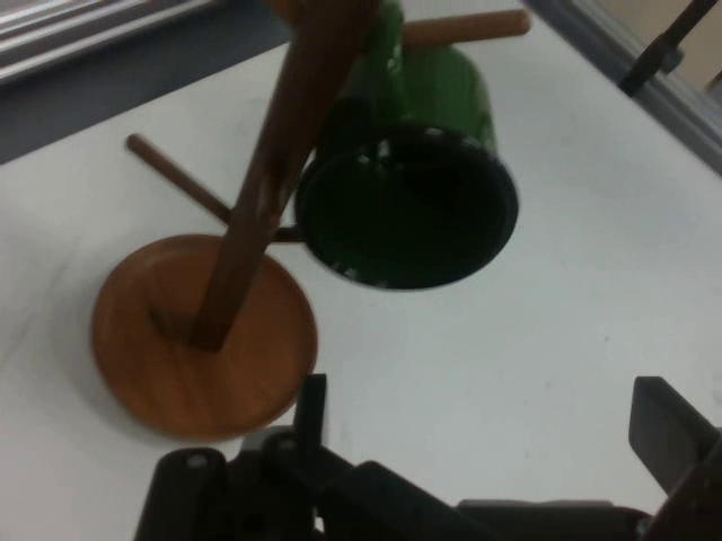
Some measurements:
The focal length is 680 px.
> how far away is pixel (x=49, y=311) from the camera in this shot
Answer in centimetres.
The camera is 43.1 centimetres from pixel (x=49, y=311).
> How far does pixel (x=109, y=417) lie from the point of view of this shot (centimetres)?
About 41.1 centimetres.
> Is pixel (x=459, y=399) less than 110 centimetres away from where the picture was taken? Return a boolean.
true
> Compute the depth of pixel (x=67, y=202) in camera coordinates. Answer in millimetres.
Approximately 476 millimetres.
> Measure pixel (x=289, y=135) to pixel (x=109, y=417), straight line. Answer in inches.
~9.1 inches
